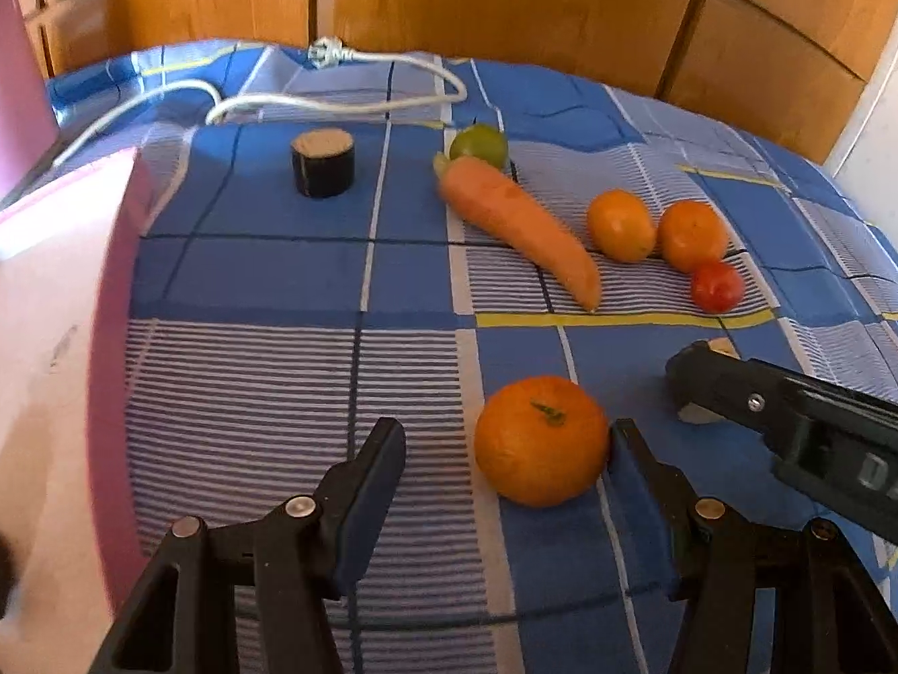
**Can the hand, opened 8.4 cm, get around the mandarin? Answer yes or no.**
yes

